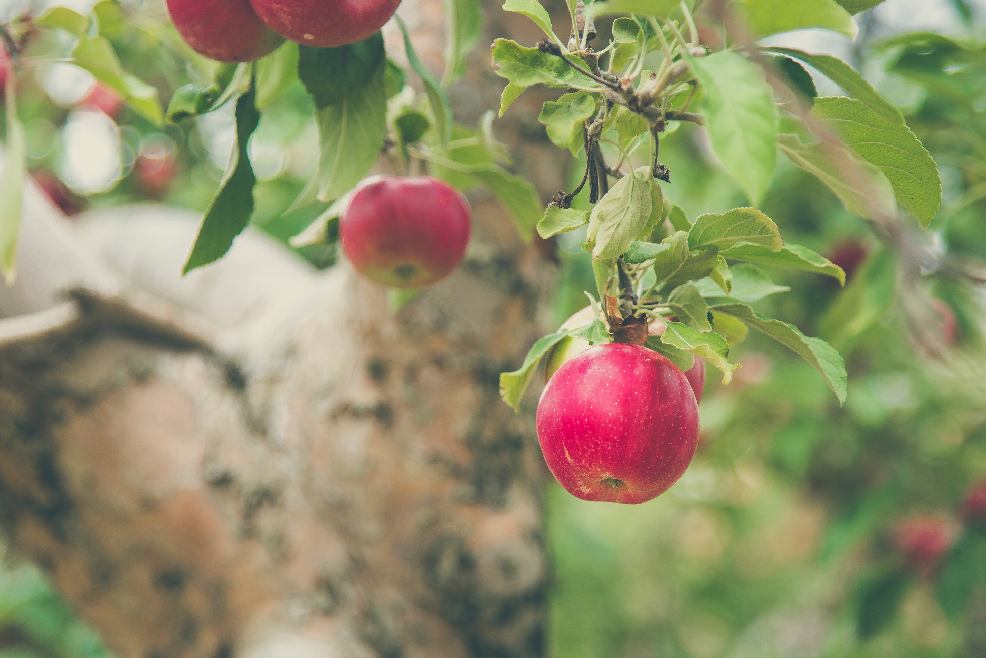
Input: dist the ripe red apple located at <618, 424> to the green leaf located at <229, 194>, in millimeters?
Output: About 234 mm apart.
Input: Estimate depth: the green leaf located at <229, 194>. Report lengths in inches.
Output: Roughly 17.6 in.
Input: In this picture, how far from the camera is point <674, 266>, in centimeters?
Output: 37.2 cm, roughly.
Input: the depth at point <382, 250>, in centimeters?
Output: 52.4 cm, roughly.
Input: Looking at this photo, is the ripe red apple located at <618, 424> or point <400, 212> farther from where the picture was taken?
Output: Point <400, 212> is the farther one.
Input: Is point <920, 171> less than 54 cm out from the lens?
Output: Yes.
